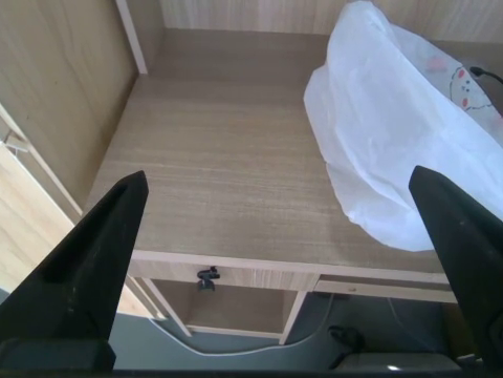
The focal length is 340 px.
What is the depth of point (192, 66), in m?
0.57
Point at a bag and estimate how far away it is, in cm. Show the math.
Position in the image: (413, 125)
Edge pixels: (343, 214), (458, 106)
Size in pixels = √((458 − 343)² + (214 − 106)²) = 158 px
Physical size ≈ 14.9 cm
Depth = focal length × physical size / size in pixels = 340 × 14.9 / 158 = 32.1 cm
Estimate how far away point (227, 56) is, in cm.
59.3
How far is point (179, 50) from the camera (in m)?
0.60
